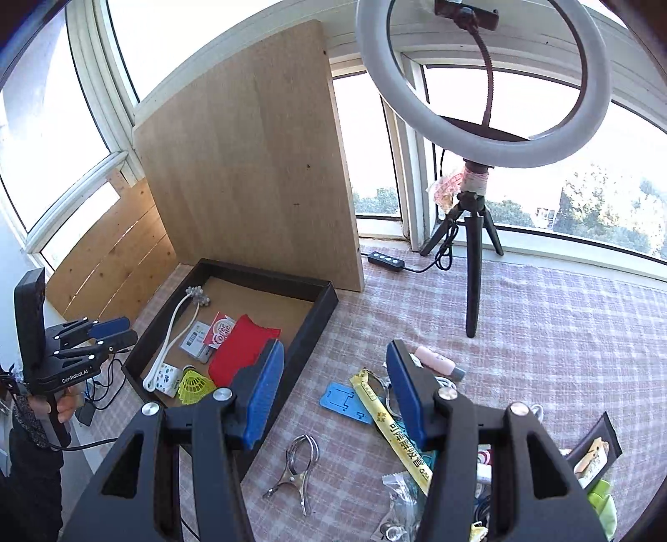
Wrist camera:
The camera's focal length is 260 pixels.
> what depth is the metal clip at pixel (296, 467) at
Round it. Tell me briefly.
Roughly 25 cm.
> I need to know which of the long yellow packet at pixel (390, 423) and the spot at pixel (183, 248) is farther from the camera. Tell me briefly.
The more distant is the spot at pixel (183, 248).
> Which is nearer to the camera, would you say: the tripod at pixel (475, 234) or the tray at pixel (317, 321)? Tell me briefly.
The tripod.
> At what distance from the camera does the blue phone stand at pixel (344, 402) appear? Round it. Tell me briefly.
Depth: 29 cm.
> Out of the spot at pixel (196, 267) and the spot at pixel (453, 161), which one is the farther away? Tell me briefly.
Probably the spot at pixel (196, 267).
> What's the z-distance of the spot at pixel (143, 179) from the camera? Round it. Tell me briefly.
About 56 cm.
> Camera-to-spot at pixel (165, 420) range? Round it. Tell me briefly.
6 cm or so.
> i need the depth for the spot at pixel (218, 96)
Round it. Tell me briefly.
Close to 30 cm.
